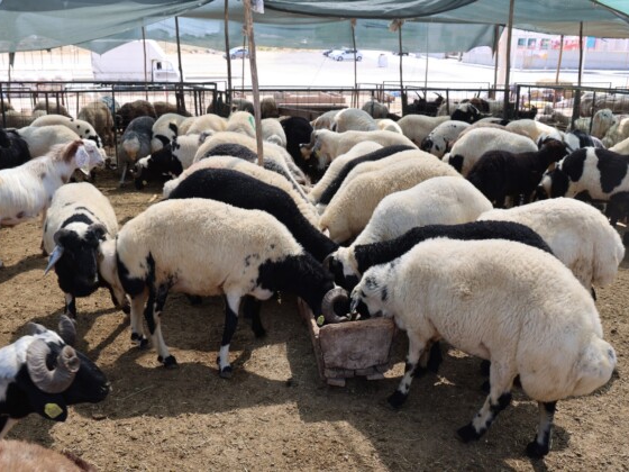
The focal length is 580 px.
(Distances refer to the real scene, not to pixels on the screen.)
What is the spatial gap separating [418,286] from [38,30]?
912cm

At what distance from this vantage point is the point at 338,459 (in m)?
3.96

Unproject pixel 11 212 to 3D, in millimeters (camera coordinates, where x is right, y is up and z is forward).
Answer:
(-3669, 279, 6933)

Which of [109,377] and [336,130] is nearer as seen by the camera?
[109,377]

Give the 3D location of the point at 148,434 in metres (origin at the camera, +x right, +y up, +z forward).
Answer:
(-1.19, -1.42, 4.15)

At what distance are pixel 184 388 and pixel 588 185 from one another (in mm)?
6960

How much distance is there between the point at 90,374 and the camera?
3421 mm

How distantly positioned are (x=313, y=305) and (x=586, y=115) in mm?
17631

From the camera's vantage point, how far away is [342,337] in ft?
15.3

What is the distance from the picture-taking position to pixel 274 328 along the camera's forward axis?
5.83 metres

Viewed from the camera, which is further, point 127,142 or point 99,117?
point 99,117

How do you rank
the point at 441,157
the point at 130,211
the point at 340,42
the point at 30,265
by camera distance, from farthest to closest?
the point at 340,42 → the point at 441,157 → the point at 130,211 → the point at 30,265

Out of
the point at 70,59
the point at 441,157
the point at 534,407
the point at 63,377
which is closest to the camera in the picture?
the point at 63,377

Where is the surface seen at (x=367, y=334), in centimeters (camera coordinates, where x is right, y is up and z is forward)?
(42, -78, 468)

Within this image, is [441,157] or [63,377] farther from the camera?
[441,157]

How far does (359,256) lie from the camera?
541 cm

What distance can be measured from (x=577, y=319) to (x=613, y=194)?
598cm

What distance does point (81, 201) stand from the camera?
6.24 m

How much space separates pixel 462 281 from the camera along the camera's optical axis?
165 inches

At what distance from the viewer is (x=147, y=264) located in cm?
490

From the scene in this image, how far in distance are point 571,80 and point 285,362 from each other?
3964cm

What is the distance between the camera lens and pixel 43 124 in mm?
12369

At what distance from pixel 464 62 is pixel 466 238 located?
169ft
